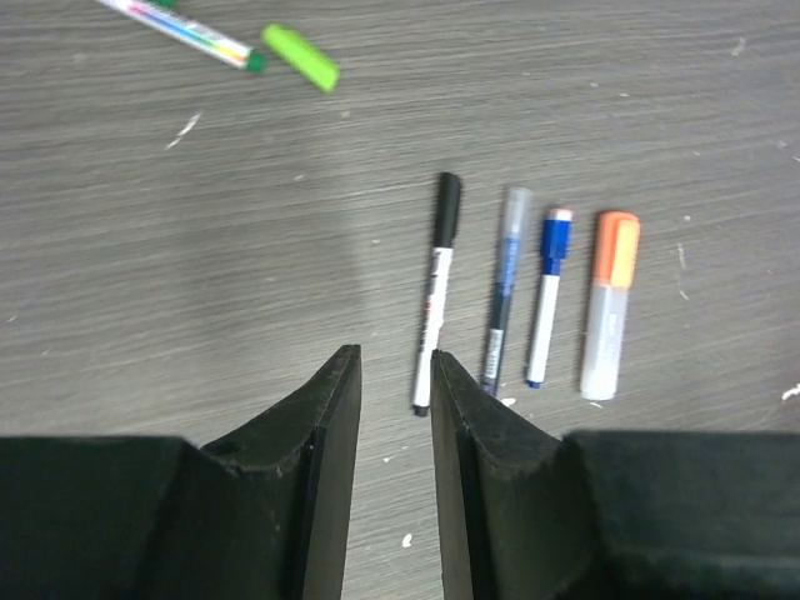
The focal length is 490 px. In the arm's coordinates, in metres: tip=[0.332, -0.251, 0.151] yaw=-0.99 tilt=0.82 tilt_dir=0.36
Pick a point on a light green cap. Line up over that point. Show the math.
Light green cap: pixel (284, 43)
Going straight down, the gripper lands at: (339, 312)
Offset right in the image ~ -0.030 m
Offset up in the image ~ 0.138 m
Image right, in the arm's axes = (cos(yaw), sin(yaw)) = (cos(-0.99), sin(-0.99)) = (0.549, -0.836)
Image up, in the arm's axes = (-sin(yaw), cos(yaw)) = (0.836, 0.549)
Move = offset right * image right + offset up * image up = -0.030 * (0.549, -0.836) + 0.138 * (0.836, 0.549) = (0.099, 0.101) m
Goal = tip + move = (0.332, -0.251) + (0.099, 0.101) = (0.431, -0.150) m
Length of the move = sqrt(0.099**2 + 0.101**2) = 0.141 m
Already lined up (within 0.02 m)? 0.141 >= 0.02, so no
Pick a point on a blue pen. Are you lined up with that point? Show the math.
Blue pen: pixel (518, 199)
Going straight down, the gripper lands at: (339, 312)
Offset right in the image ~ 0.102 m
Offset up in the image ~ 0.067 m
Image right, in the arm's axes = (cos(yaw), sin(yaw)) = (cos(-0.99), sin(-0.99)) = (0.549, -0.836)
Image up, in the arm's axes = (-sin(yaw), cos(yaw)) = (0.836, 0.549)
Move = offset right * image right + offset up * image up = 0.102 * (0.549, -0.836) + 0.067 * (0.836, 0.549) = (0.112, -0.048) m
Goal = tip + move = (0.332, -0.251) + (0.112, -0.048) = (0.444, -0.299) m
Length of the move = sqrt(0.112**2 + (-0.048)**2) = 0.122 m
Lined up (within 0.02 m)? 0.122 >= 0.02, so no
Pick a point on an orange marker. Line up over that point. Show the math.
Orange marker: pixel (618, 228)
Going straight down, the gripper lands at: (339, 312)
Offset right in the image ~ 0.163 m
Offset up in the image ~ 0.051 m
Image right, in the arm's axes = (cos(yaw), sin(yaw)) = (cos(-0.99), sin(-0.99)) = (0.549, -0.836)
Image up, in the arm's axes = (-sin(yaw), cos(yaw)) = (0.836, 0.549)
Move = offset right * image right + offset up * image up = 0.163 * (0.549, -0.836) + 0.051 * (0.836, 0.549) = (0.132, -0.108) m
Goal = tip + move = (0.332, -0.251) + (0.132, -0.108) = (0.464, -0.359) m
Length of the move = sqrt(0.132**2 + (-0.108)**2) = 0.171 m
Already lined up (within 0.02 m)? 0.171 >= 0.02, so no
